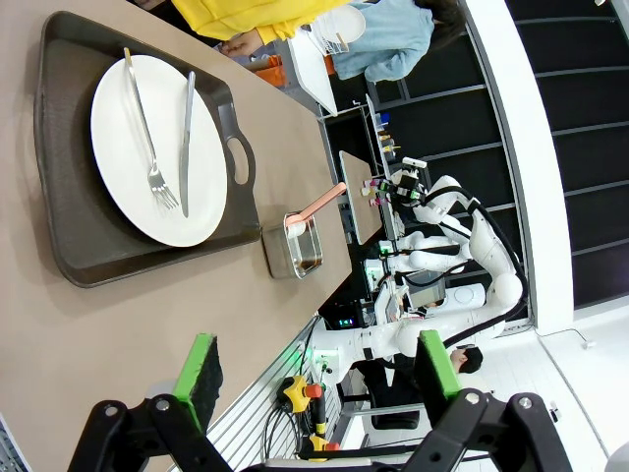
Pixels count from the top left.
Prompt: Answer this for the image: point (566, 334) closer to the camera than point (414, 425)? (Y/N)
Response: N

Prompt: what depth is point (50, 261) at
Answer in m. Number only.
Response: 0.26

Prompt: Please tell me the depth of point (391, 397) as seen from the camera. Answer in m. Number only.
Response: 2.35

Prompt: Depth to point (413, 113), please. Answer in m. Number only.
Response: 4.73

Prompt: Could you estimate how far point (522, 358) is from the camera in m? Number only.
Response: 3.71

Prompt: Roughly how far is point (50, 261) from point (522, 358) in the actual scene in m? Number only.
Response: 4.67

